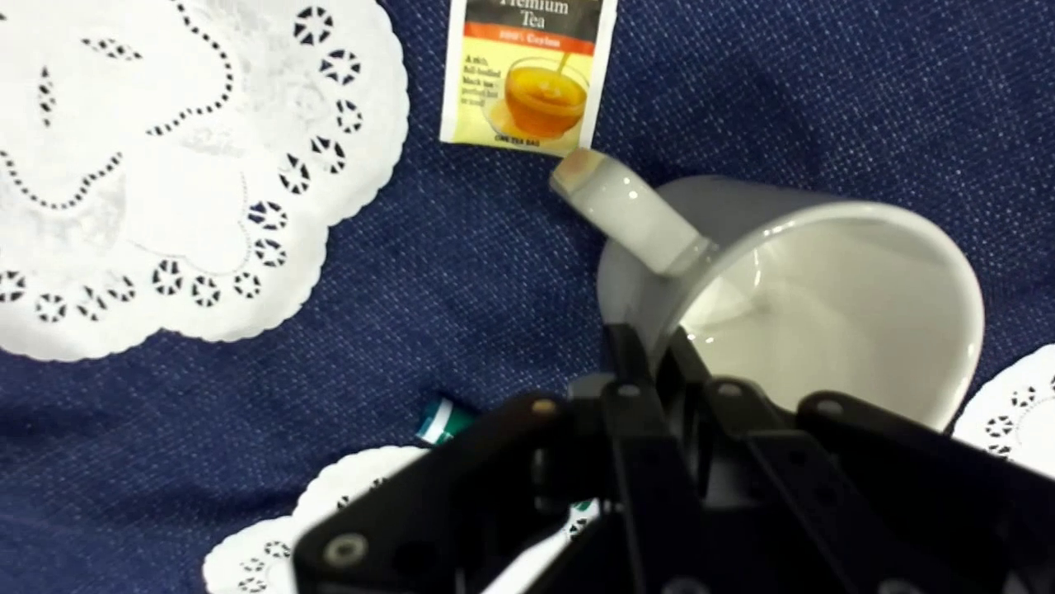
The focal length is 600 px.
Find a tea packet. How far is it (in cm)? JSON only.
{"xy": [529, 46], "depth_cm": 21.8}
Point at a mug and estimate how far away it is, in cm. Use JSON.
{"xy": [814, 285], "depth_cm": 20.6}
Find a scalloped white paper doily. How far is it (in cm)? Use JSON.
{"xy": [203, 114], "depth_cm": 22.1}
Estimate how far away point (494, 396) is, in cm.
27.1
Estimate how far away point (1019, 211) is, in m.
0.25
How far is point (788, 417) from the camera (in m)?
0.12
